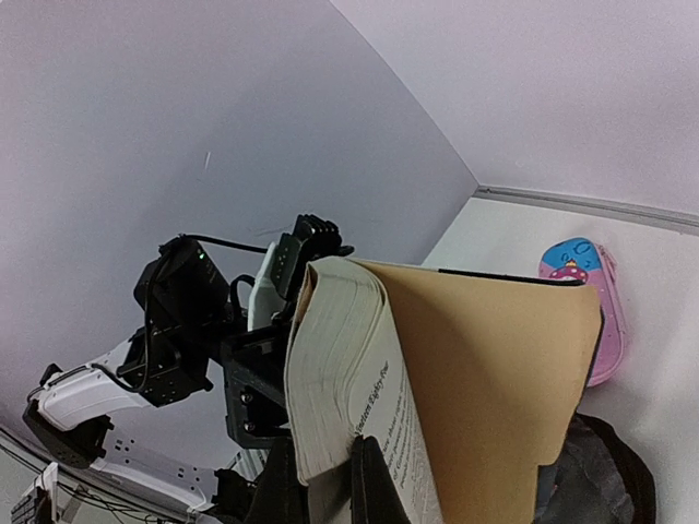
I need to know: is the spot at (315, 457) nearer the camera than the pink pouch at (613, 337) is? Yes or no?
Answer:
Yes
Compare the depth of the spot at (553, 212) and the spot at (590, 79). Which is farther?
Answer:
The spot at (553, 212)
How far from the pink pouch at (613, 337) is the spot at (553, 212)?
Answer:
30.3cm
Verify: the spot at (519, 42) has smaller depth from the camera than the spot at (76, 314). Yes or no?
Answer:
Yes
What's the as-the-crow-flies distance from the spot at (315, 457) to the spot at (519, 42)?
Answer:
54.3cm
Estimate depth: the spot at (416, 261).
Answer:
80.1cm
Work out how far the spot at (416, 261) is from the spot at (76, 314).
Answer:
68.2cm
